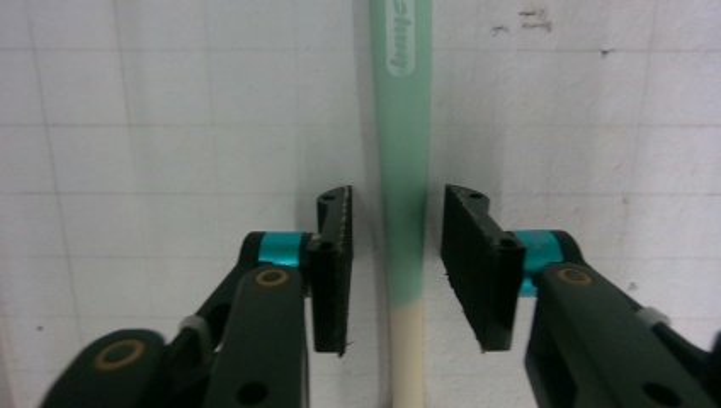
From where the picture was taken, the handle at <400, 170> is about 10.0 centimetres away.
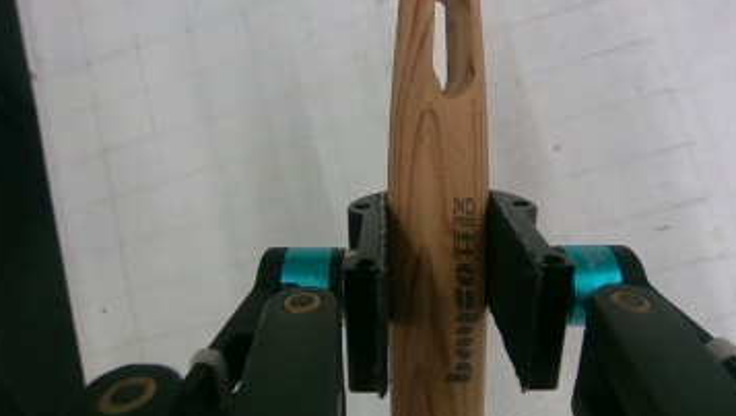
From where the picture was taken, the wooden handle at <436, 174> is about 9.0 centimetres away.
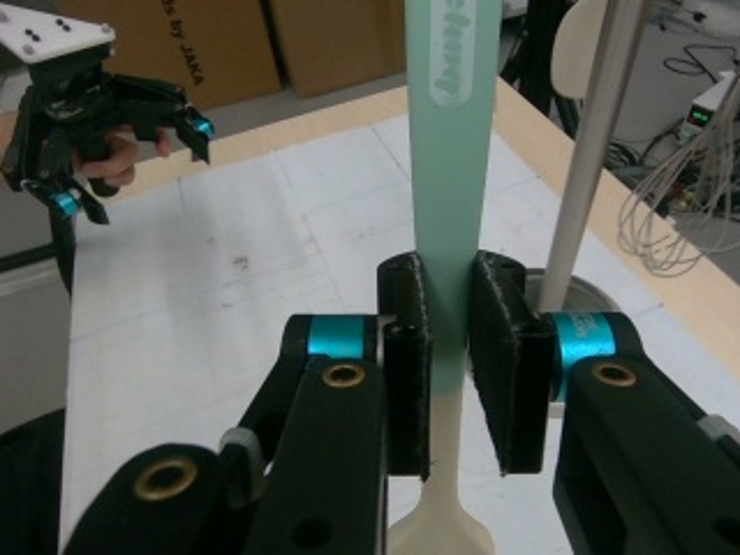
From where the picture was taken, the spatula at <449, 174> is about 8.6 centimetres away.
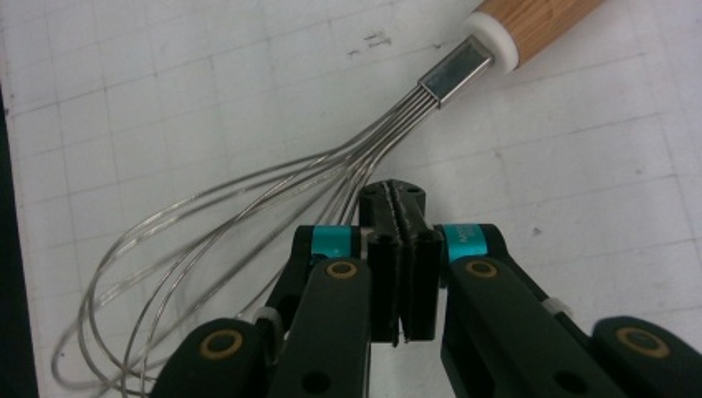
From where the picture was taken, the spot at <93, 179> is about 14.1 centimetres away.
